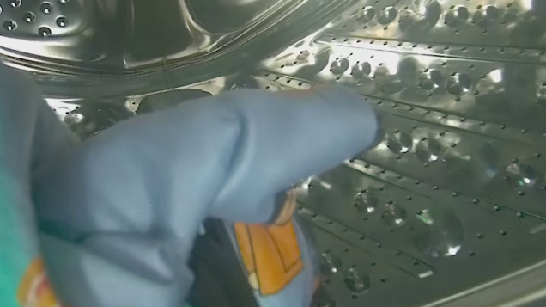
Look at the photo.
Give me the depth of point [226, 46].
0.330 meters.

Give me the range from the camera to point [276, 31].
0.328 meters.

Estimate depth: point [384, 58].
0.301 meters.

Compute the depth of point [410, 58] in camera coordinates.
0.292 meters.

